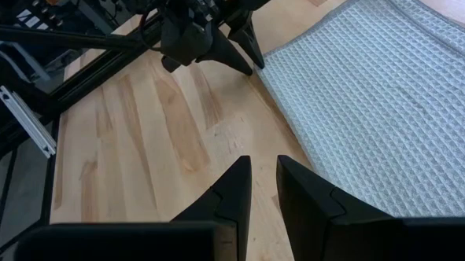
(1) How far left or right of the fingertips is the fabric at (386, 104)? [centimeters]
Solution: Right 13.5 cm
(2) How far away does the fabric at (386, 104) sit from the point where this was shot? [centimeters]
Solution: 26.0 cm
